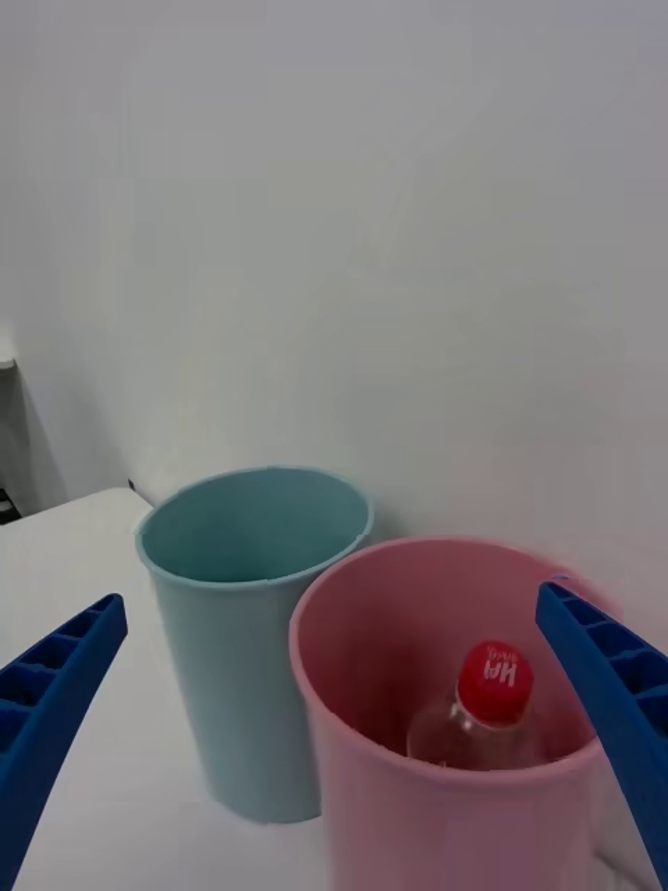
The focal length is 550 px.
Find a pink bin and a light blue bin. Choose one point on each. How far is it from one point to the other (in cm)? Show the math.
Pink bin: at (368, 645), depth ≈ 35.0 cm
Light blue bin: at (265, 543), depth ≈ 46.6 cm
Offset in the image plane ≈ 9.1 cm
Depth offset = 46.6 − 35.0 = 11.6 cm
Total distance = √(offset in the image plane² + depth offset²) = √(9.1² + 11.6²) = 14.7 cm
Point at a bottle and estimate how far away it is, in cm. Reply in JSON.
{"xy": [487, 716], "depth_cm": 22.4}
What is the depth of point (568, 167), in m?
0.258
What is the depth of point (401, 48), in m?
0.306
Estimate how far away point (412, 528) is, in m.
0.422
